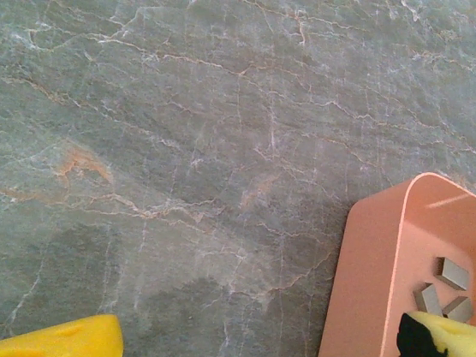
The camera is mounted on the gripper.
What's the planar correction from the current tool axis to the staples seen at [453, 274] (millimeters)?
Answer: right 124 mm and down 59 mm
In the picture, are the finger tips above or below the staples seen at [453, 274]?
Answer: below
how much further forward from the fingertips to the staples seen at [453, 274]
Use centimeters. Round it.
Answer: about 11 cm
